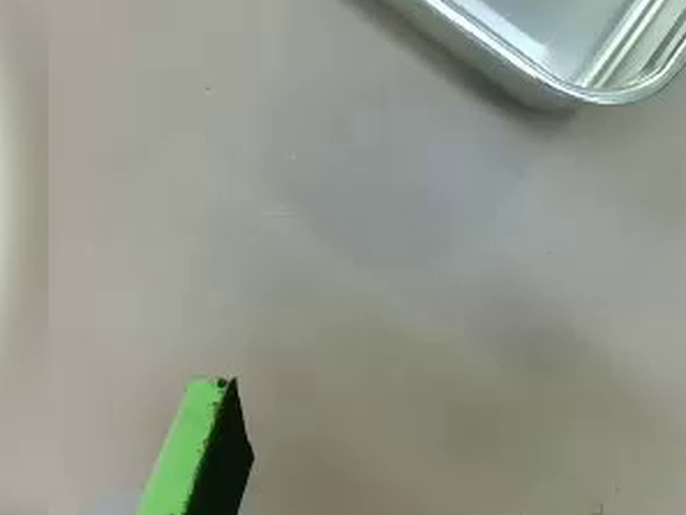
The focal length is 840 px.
[request] Taking depth into account, what's the distance between the spot at pixel <479, 91> and the spot at pixel <391, 389>?
A. 5.3 cm B. 9.5 cm C. 17.2 cm
[reply] B.
[request] Distance of the spot at pixel <419, 250> from camera < 10 cm?
A. No B. Yes
[reply] A.
[request] Distance of the spot at pixel <259, 375> from the lens?
A. 13.7 cm B. 45.3 cm C. 82.4 cm D. 24.9 cm
[reply] D.
[request] How far is the spot at pixel <167, 285> from me, looking through this camera?
A. 24.9 cm B. 2.5 cm C. 5.4 cm D. 11.7 cm
[reply] A.
[request] What depth would a depth sensor at the camera report for the spot at pixel <564, 24>?
A. 48.4 cm B. 25.2 cm
[reply] B.
[request] Distance between the spot at pixel <564, 24> and the spot at pixel <419, 250> please
A. 15.8 cm B. 8.6 cm
[reply] B.
[request] What depth would a depth sensor at the camera report for the spot at pixel <391, 389>?
A. 16.7 cm B. 7.5 cm C. 11.2 cm D. 25.0 cm
[reply] D.
[request] In this picture, how far from the camera is the spot at pixel <139, 211>?
A. 50.9 cm B. 24.9 cm C. 104.0 cm
[reply] B.
